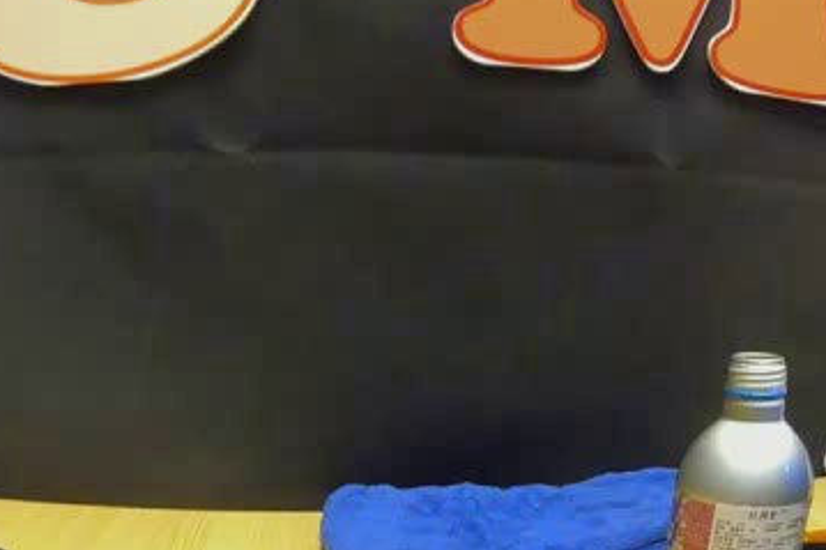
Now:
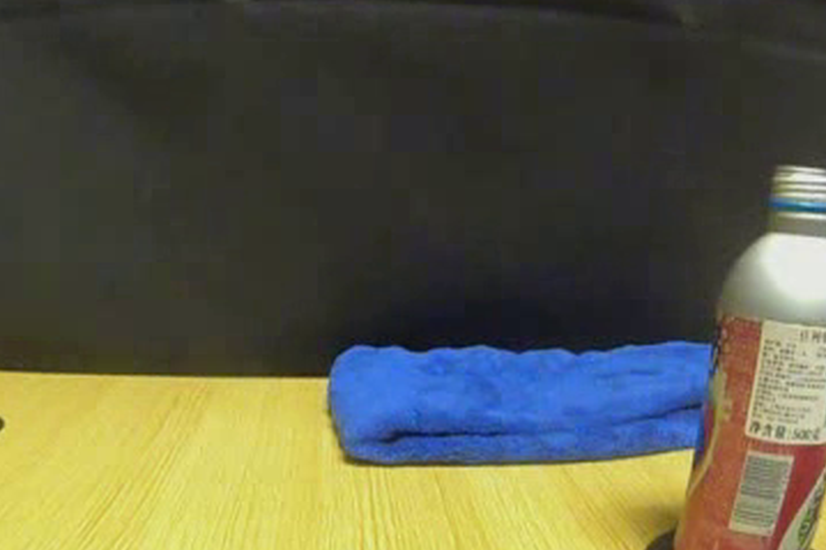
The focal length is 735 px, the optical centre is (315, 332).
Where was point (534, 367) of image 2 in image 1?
[517, 503]
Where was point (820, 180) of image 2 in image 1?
[771, 368]
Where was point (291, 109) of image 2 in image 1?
[284, 255]
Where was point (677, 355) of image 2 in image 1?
[653, 483]
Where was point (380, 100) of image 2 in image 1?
[370, 247]
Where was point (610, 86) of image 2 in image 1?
[591, 228]
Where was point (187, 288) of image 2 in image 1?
[184, 423]
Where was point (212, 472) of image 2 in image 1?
out of view
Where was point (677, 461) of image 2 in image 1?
out of view
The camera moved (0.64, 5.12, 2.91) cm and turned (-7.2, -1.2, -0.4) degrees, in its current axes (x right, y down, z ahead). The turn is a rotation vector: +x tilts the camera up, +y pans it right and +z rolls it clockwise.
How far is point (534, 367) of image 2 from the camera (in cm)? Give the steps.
Match in image 1: (517, 503)
Lens distortion: too large to triangulate
Depth by eye ≈ 53.9 cm
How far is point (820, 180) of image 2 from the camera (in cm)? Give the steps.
Match in image 1: (771, 368)
Lens distortion: too large to triangulate
Depth by eye ≈ 22.3 cm
